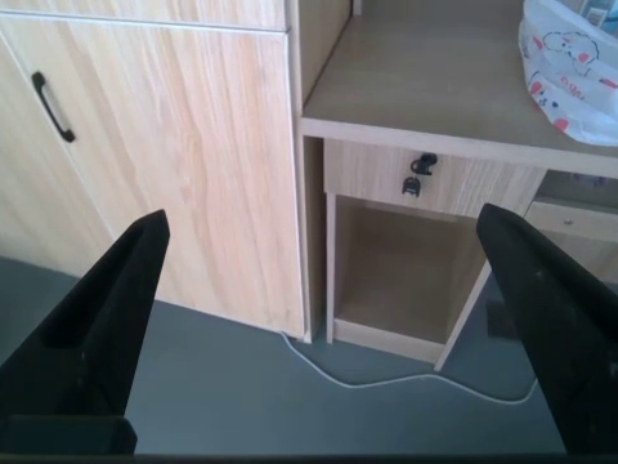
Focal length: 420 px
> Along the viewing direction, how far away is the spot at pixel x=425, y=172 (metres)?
That's 0.541 m.
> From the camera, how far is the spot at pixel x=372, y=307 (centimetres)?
I'd estimate 94.5 cm.
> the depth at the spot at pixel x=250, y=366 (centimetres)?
It's about 95.7 cm away.
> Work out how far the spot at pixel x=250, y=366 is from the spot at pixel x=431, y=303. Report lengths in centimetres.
Around 43.1 cm, point to point.
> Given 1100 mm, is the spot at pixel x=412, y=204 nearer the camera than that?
Yep
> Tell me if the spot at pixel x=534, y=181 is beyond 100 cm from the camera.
Nope
